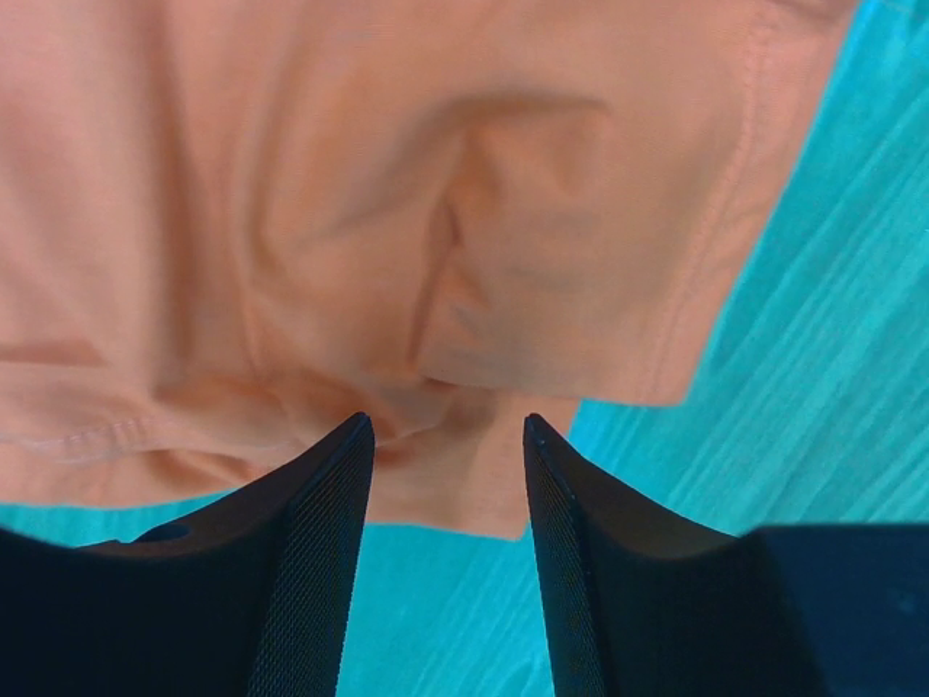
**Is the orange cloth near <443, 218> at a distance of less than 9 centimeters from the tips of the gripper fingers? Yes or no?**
Yes

